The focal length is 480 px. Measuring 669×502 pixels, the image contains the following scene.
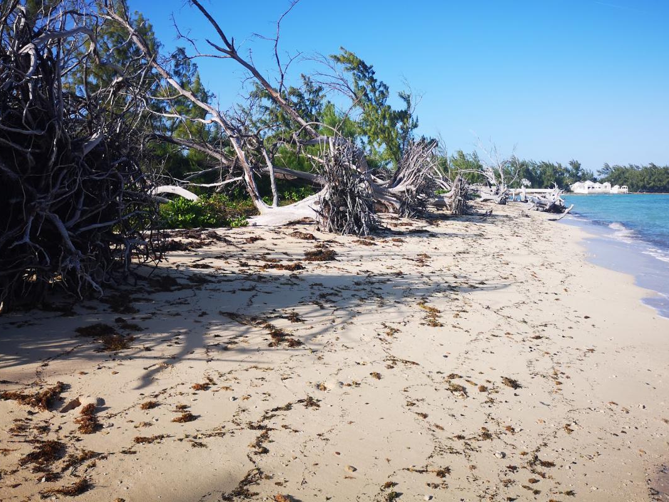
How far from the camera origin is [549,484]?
228cm

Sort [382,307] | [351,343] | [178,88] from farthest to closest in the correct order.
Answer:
[178,88]
[382,307]
[351,343]

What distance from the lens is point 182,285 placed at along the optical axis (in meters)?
4.86

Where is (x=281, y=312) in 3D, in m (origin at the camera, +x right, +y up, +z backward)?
(-0.47, -0.55, -4.33)

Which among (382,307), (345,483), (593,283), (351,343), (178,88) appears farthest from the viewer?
(178,88)

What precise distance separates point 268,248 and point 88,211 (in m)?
3.47

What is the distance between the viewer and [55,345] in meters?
3.24

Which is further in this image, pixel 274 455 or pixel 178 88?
pixel 178 88

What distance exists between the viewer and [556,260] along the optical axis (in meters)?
8.90

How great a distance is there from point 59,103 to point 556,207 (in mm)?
24116

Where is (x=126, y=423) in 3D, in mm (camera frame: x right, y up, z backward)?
(-1047, -867, -2462)

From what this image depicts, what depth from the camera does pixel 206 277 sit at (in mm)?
5270

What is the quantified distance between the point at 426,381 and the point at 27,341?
8.74 ft

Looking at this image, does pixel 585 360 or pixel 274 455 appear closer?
pixel 274 455

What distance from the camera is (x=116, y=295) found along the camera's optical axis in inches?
170

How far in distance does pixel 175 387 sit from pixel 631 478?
2.50 metres

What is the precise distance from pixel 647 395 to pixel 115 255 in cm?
464

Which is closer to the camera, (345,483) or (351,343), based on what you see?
(345,483)

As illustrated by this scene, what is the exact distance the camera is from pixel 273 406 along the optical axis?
273 centimetres

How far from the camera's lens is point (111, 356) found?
3154 mm

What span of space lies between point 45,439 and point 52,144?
2.42 metres

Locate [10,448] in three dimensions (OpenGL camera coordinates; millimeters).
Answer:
(-1431, -875, -2177)

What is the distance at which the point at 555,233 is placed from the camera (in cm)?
1428
